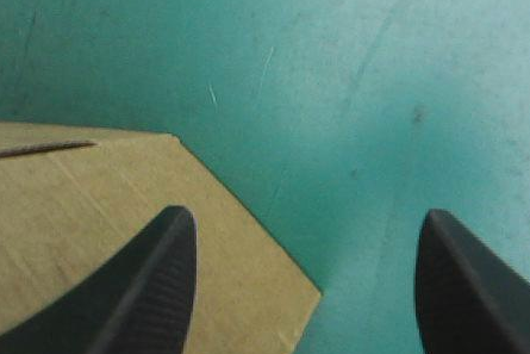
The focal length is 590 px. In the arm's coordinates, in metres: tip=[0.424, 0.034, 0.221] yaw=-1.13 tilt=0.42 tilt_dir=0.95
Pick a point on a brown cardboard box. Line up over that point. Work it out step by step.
Brown cardboard box: at (18, 223)
Going straight down, the gripper lands at: (368, 170)
Gap right in the image: about -0.085 m
Gap up in the image: about -0.004 m
Image right, in the arm's axes = (cos(yaw), sin(yaw)) = (cos(-1.13), sin(-1.13)) = (0.427, -0.904)
Image up, in the arm's axes = (-sin(yaw), cos(yaw)) = (0.904, 0.427)
Move = gap right * image right + gap up * image up = -0.085 * (0.427, -0.904) + (-0.004) * (0.904, 0.427) = (-0.040, 0.075) m
New position = tip + move = (0.424, 0.034) + (-0.040, 0.075) = (0.384, 0.109) m
Distance to move = sqrt((-0.040)^2 + 0.075^2) = 0.085 m
Lined up before the move (within 0.02 m)? 0.085 >= 0.02, so no
